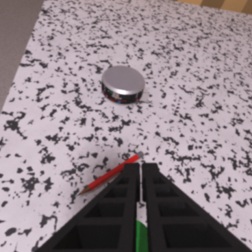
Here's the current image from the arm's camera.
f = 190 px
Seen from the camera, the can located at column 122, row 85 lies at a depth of thirty-six centimetres.
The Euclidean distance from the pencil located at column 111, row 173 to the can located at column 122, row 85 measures seventeen centimetres.
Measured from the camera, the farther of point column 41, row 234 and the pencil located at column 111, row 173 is the pencil located at column 111, row 173.
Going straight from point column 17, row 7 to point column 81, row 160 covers two hundred seventy-six centimetres.
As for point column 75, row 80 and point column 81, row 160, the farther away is point column 75, row 80.
